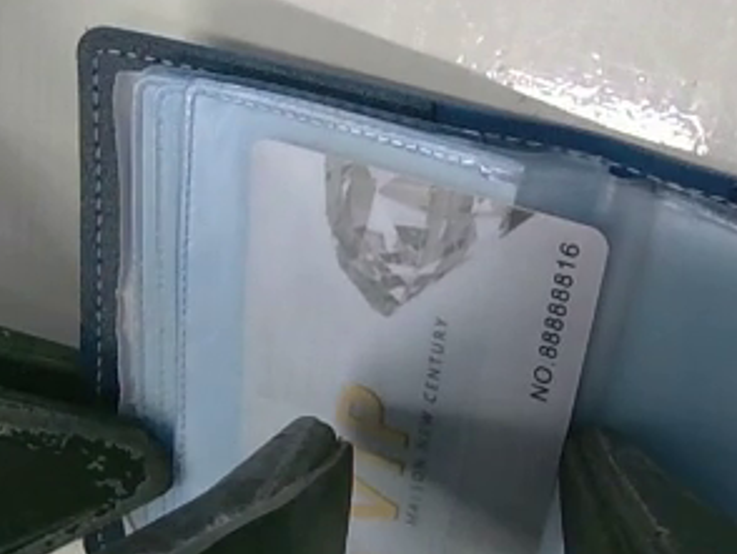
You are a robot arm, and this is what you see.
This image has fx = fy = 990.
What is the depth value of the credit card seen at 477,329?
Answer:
Approximately 13.9 centimeters.
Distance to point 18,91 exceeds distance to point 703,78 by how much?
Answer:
Roughly 8.0 centimeters.
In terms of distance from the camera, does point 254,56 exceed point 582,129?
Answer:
Yes.
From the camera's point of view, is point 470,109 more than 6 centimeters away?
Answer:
Yes.
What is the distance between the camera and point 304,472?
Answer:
It's roughly 11.7 centimeters from the lens.
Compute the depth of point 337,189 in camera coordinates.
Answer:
I'd say 14.3 centimeters.
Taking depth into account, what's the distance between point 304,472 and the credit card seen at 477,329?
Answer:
3.6 centimeters
